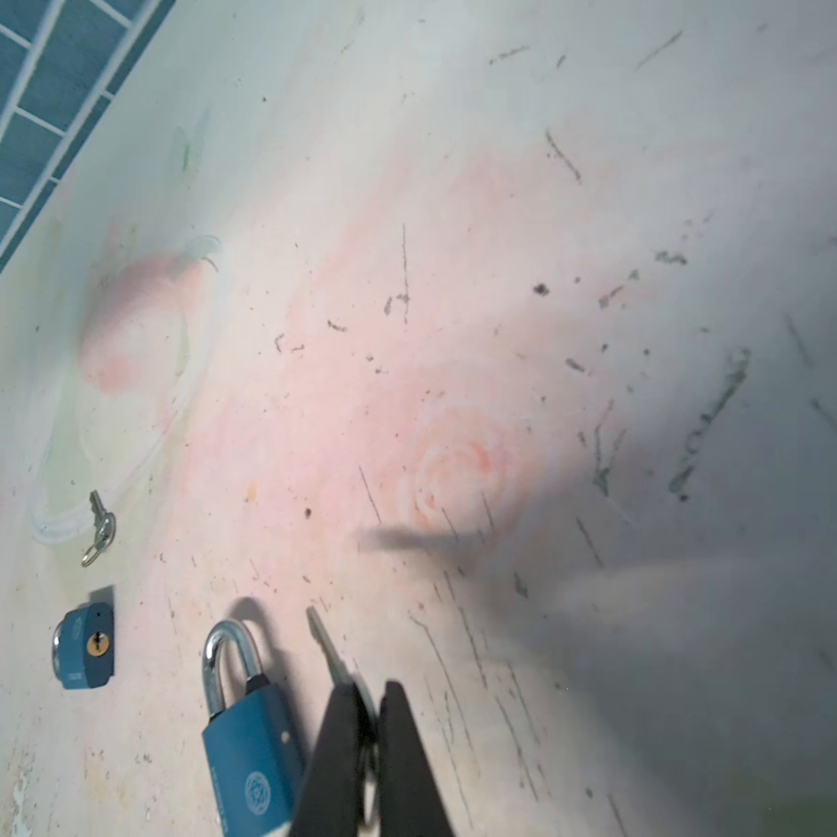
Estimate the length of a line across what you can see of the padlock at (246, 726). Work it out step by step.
Actual size ~ 3.0 cm
Edges: (202, 736), (289, 718)
Size in pixels = sqrt((289 - 202)**2 + (736 - 718)**2) = 89 px
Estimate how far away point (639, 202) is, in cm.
10.3
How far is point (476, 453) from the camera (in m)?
0.121
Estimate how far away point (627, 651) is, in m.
0.094
